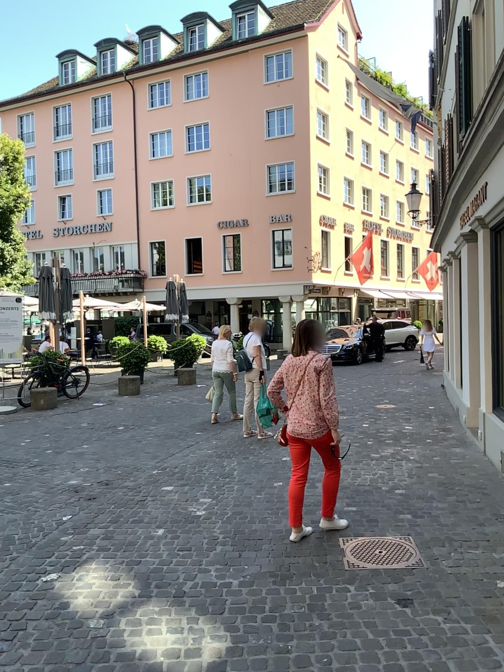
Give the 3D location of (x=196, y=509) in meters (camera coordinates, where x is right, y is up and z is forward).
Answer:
(-0.48, -1.49, 4.76)

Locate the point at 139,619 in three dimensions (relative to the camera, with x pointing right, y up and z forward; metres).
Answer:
(-0.61, -1.54, 3.02)

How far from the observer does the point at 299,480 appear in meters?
4.15

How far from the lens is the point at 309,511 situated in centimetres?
453

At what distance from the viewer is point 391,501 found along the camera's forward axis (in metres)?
4.71

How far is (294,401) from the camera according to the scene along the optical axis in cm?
407

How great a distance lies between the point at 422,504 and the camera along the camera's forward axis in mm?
4617

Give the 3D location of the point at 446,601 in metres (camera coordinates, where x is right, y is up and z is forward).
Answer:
(1.05, -1.46, 3.06)

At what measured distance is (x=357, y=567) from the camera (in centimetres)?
352

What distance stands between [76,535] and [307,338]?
2295mm

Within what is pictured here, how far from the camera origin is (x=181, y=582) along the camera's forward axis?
343 centimetres

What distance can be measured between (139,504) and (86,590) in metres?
1.58

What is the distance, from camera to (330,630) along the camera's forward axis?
2.81m

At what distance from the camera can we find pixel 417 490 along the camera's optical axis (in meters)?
4.94
